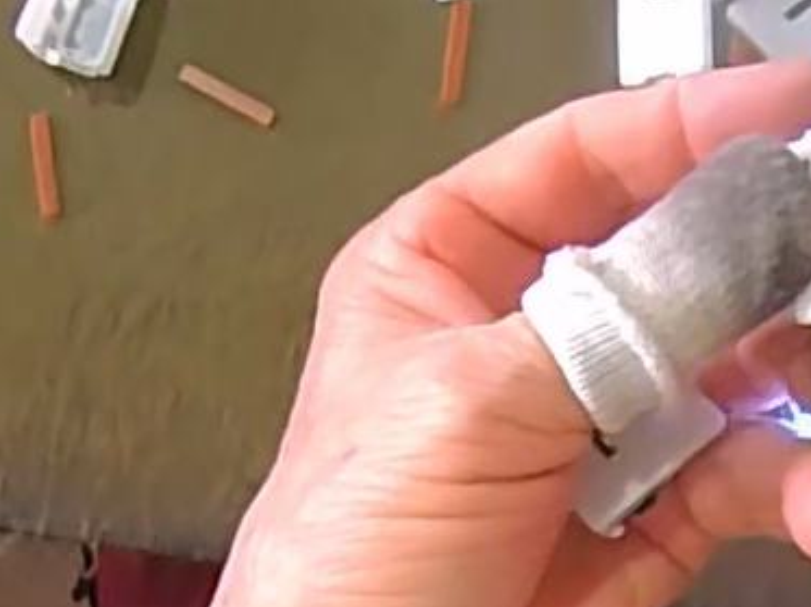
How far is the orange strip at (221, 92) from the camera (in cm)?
28.1
